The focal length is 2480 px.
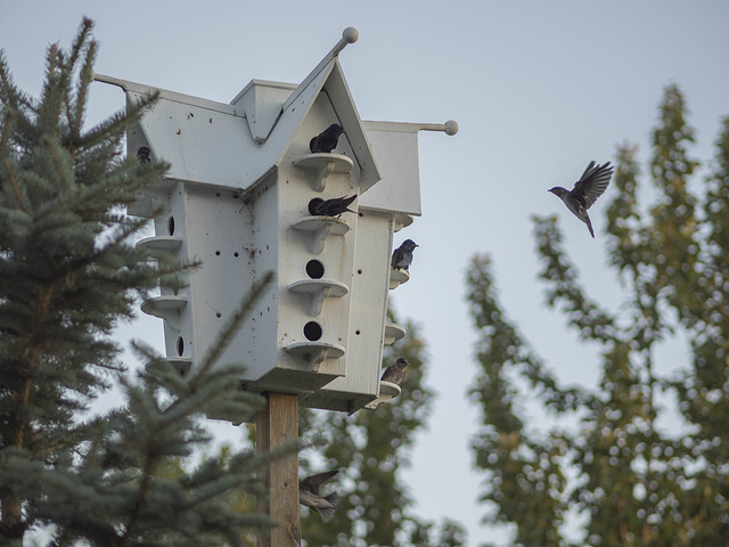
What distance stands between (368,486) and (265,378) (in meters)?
16.3

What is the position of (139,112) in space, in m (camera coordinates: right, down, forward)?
(-0.85, -0.61, 9.38)

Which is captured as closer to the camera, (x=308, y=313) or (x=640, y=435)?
(x=308, y=313)

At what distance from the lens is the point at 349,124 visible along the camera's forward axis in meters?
13.2

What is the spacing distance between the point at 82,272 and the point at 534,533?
14.7 meters

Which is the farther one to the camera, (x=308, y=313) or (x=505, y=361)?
(x=505, y=361)

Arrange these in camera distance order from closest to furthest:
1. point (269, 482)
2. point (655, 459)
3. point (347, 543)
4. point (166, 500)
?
1. point (166, 500)
2. point (269, 482)
3. point (655, 459)
4. point (347, 543)

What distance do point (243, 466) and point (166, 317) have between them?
5.46 metres

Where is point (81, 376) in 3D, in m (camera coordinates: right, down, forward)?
(-1.02, 0.37, 8.96)

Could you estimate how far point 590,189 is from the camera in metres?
14.9

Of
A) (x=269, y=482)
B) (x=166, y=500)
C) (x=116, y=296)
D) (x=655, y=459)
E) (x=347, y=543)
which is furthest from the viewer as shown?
(x=347, y=543)

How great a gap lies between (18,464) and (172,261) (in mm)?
1635

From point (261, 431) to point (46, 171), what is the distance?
158 inches

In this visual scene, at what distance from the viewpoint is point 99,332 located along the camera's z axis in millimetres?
9062

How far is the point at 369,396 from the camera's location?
13.4 m

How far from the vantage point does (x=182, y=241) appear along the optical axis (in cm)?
1301

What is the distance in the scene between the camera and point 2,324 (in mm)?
8680

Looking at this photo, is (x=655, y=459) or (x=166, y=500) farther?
(x=655, y=459)

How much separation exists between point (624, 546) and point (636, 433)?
54.8 inches

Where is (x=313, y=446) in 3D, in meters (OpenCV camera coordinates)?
(-0.19, 0.65, 9.33)

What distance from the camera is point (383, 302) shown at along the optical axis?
13578mm

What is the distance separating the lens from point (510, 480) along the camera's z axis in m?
23.9

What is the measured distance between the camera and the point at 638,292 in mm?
23844
